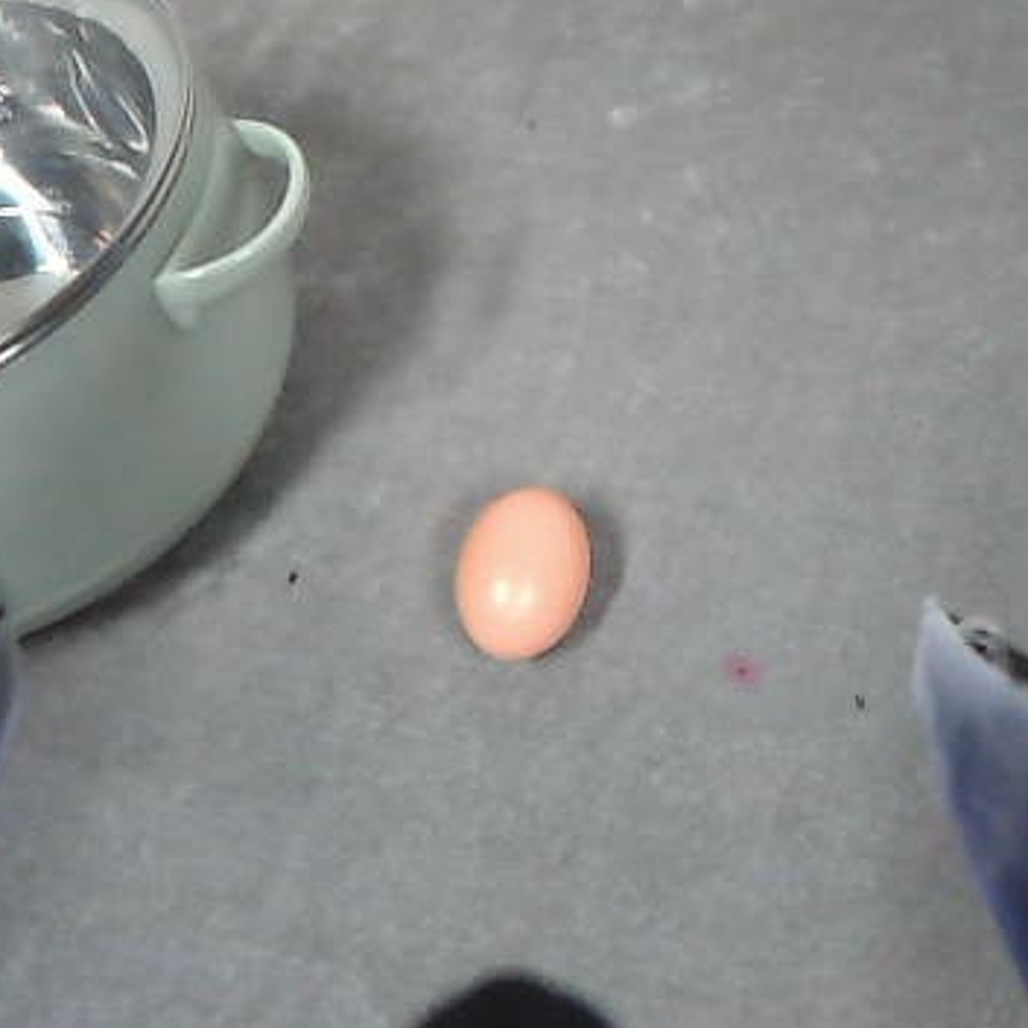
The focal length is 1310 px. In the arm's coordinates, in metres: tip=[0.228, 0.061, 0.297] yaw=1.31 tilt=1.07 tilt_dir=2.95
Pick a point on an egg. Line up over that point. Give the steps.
Egg: pixel (524, 570)
Spot straight below the gripper: below the image
Error right in the image ≈ -0.021 m
Error up in the image ≈ 0.162 m
Image right, in the arm's axes = (cos(yaw), sin(yaw)) = (cos(1.31), sin(1.31)) = (0.258, 0.966)
Image up, in the arm's axes = (-sin(yaw), cos(yaw)) = (-0.966, 0.258)
Move = error right * image right + error up * image up = -0.021 * (0.258, 0.966) + 0.162 * (-0.966, 0.258) = (-0.162, 0.022) m
Target = tip + move = (0.228, 0.061) + (-0.162, 0.022) = (0.066, 0.083) m
Length of the move = sqrt((-0.162)^2 + 0.022^2) = 0.163 m
Lined up before moving (within 0.02 m)? 0.163 >= 0.02, so no
